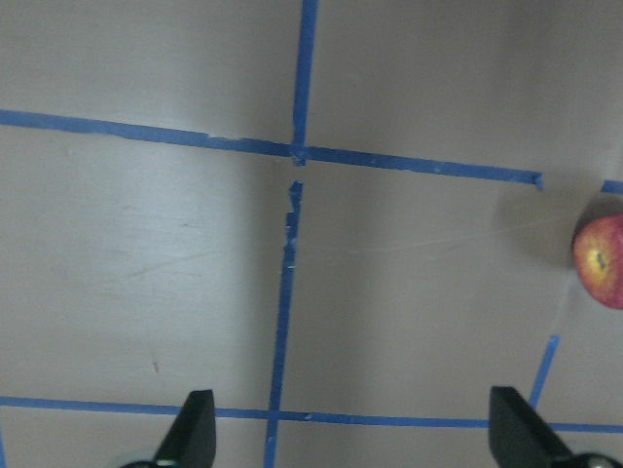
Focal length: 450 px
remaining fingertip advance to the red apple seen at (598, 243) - 19.2 centimetres
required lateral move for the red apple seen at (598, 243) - right
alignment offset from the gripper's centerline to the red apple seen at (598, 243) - 20.8 centimetres to the right, then 3.1 centimetres up
